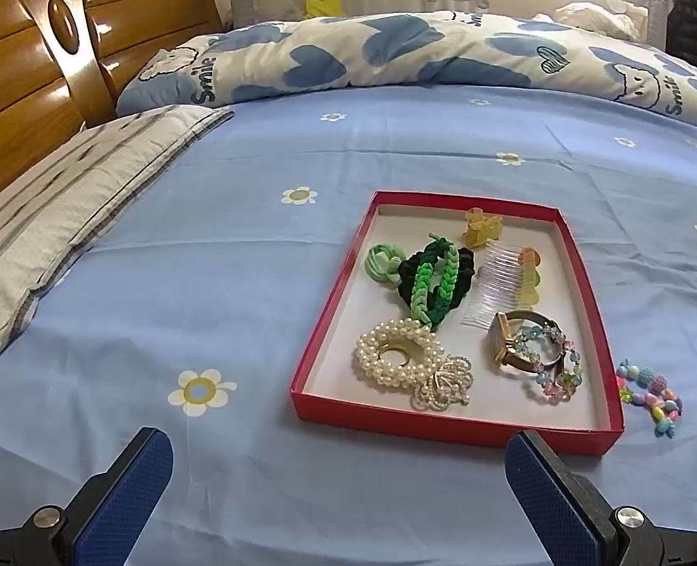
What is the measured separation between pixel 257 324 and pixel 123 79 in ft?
3.574

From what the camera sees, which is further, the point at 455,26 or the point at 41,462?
the point at 455,26

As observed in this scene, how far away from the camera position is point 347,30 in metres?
0.850

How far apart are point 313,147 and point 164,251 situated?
30.4 centimetres

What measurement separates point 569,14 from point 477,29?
0.947 m

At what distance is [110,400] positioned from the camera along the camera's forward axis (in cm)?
26.0

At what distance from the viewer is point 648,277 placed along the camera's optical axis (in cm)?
33.8

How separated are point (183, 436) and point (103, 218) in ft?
1.344

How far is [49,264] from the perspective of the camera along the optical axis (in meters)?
0.403

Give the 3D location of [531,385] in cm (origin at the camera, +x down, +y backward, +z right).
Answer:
(7.0, -25.5, 13.0)

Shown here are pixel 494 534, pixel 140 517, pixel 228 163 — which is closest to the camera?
pixel 140 517

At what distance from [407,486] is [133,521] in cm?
16.6

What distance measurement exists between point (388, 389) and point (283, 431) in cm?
7.6

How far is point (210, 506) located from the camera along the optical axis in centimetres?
19.7

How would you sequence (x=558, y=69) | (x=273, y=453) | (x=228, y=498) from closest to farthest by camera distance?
1. (x=228, y=498)
2. (x=273, y=453)
3. (x=558, y=69)

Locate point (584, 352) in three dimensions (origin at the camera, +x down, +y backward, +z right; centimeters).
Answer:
(5.0, -27.1, 18.5)

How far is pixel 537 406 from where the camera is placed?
0.788 ft

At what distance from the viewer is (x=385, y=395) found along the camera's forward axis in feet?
0.851

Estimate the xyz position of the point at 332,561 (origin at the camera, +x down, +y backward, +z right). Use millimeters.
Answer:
(143, -169, -7)

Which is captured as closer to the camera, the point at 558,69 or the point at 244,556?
the point at 244,556

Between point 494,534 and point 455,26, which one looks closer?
point 494,534

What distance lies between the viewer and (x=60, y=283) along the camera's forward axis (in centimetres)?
40.3

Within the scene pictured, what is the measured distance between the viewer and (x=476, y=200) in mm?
423
